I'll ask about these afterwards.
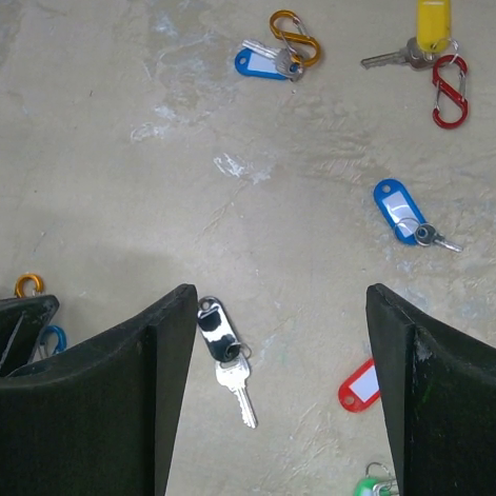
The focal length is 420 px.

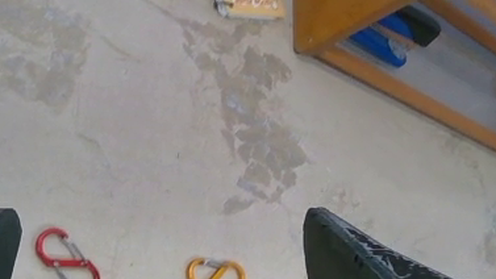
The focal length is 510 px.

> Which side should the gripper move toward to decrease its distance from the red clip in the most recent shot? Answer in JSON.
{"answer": "left"}
